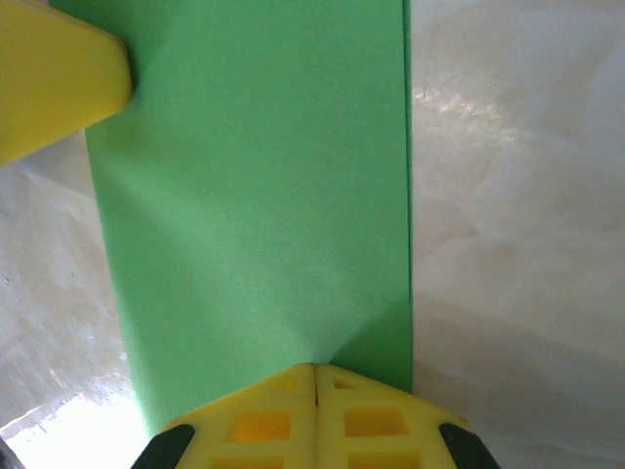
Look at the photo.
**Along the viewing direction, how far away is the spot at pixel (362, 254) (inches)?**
Close to 3.0 inches.

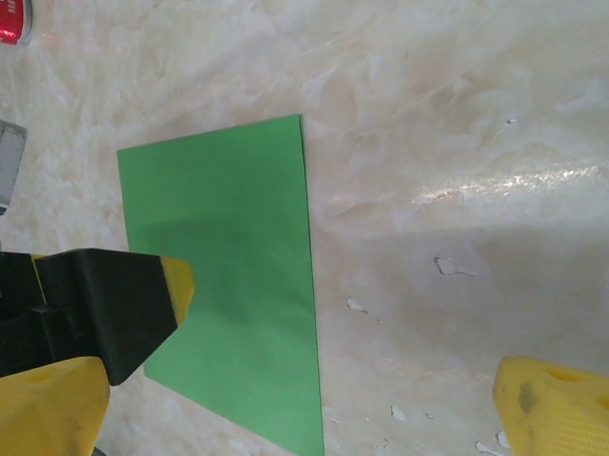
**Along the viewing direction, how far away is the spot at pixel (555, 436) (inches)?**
Close to 2.9 inches.

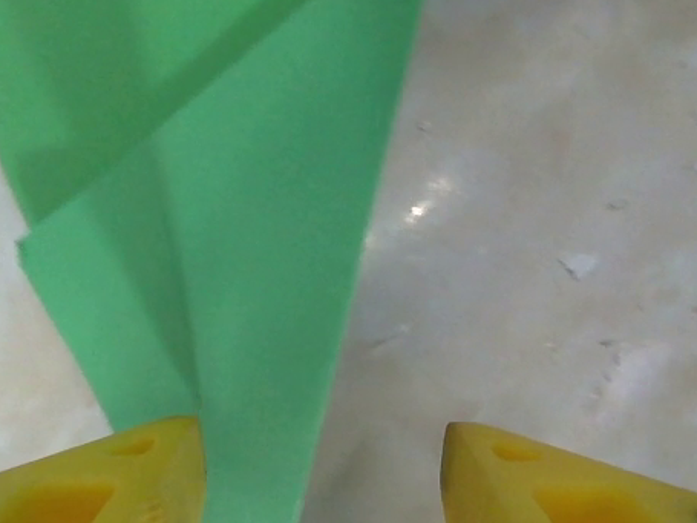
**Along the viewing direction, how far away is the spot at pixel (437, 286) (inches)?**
Close to 5.1 inches.

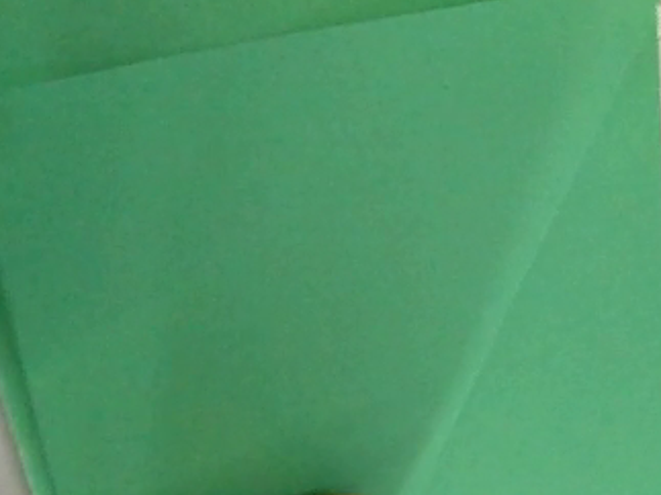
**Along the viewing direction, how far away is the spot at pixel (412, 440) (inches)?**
Close to 3.8 inches.

